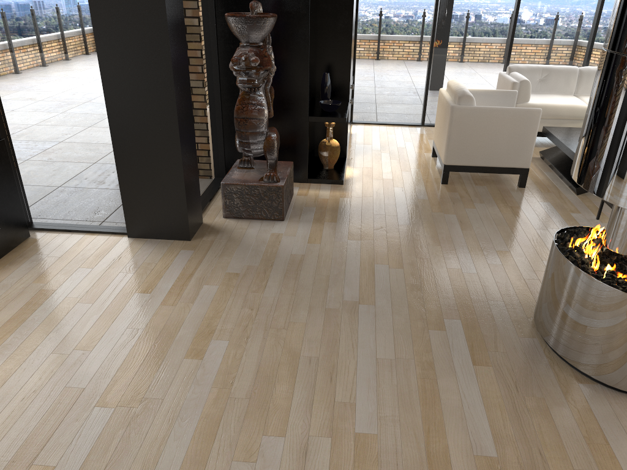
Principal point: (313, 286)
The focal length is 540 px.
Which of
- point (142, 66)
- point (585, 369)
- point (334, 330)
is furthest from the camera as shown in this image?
point (142, 66)

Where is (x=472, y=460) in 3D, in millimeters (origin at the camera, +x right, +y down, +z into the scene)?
(664, 726, 2258)

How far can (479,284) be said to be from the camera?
3.58 m

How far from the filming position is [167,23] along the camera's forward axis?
3349 mm

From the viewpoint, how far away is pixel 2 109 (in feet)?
12.5

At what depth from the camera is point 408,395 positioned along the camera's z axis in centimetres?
261

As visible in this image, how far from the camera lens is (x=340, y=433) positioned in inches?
93.7

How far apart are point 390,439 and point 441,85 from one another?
6.05 metres

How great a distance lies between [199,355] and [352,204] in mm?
2442

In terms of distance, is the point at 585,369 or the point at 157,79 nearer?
the point at 585,369

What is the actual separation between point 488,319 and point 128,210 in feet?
8.70

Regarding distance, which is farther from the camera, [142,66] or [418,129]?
[418,129]

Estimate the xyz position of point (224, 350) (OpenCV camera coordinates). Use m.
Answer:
(-0.48, 0.34, 2.89)

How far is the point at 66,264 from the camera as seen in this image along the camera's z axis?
3721 millimetres

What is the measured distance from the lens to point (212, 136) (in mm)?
4940

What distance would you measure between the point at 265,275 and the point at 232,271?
0.75 feet

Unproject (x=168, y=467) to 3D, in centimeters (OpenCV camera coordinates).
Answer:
(-59, 74, 220)

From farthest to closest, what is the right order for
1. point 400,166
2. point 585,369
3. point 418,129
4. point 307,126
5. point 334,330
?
point 418,129 → point 400,166 → point 307,126 → point 334,330 → point 585,369

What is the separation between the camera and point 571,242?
2869mm

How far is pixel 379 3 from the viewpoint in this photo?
6.78 metres

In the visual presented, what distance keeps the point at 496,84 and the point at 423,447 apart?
20.3ft

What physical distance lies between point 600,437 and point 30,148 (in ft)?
13.3

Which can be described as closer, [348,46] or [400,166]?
[348,46]
